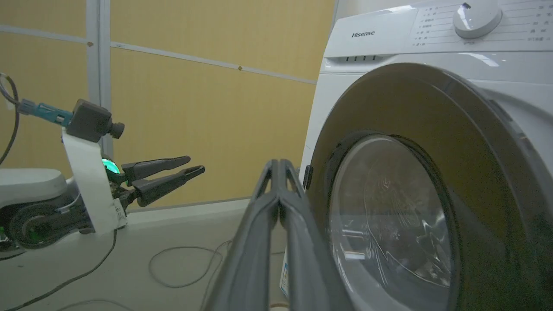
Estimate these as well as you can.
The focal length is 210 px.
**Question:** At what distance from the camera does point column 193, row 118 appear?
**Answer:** 37.7 inches

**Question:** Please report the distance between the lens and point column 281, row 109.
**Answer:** 46.5 inches

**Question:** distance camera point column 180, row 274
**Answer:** 29.8 inches

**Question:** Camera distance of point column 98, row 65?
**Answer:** 30.3 inches

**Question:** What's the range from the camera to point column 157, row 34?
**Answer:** 31.5 inches

